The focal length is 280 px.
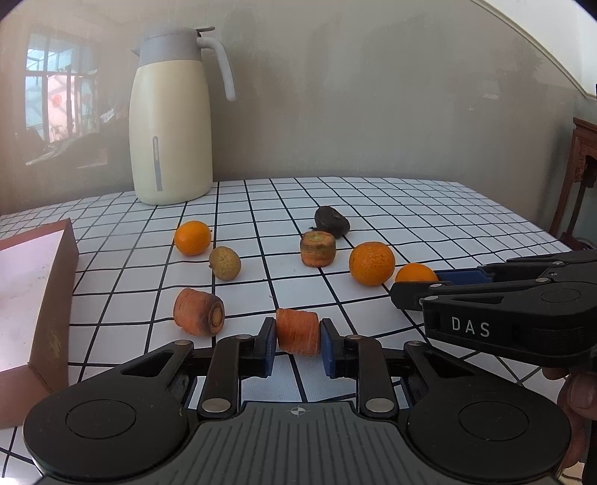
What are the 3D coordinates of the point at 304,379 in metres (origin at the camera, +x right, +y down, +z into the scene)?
(0.003, 0.071, 0.152)

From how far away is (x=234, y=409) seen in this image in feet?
0.197

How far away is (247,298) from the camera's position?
0.214 metres

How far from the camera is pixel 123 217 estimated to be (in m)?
0.344

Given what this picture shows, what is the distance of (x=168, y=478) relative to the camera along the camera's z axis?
0.035 meters

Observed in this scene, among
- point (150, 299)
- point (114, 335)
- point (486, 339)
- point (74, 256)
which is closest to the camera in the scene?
point (486, 339)

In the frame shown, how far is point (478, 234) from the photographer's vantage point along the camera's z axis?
13.66 inches

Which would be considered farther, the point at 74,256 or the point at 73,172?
the point at 73,172

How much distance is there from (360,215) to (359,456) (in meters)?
0.354

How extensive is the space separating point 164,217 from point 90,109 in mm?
328

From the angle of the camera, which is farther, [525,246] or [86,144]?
[86,144]

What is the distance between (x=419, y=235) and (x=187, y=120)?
0.353 m

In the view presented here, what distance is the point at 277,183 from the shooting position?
0.485 metres

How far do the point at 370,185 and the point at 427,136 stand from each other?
0.767 ft

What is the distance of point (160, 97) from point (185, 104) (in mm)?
40

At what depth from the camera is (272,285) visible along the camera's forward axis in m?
0.231

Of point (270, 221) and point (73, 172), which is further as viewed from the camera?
point (73, 172)

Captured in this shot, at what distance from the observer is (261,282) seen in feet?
0.766

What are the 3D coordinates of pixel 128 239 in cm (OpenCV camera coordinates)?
(-20.3, -2.1, 28.9)

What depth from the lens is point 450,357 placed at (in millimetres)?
81

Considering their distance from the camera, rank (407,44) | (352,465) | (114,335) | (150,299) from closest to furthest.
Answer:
(352,465) → (114,335) → (150,299) → (407,44)

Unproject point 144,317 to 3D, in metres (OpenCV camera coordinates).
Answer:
(-0.116, 0.045, 0.185)

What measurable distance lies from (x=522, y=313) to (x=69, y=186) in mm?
692
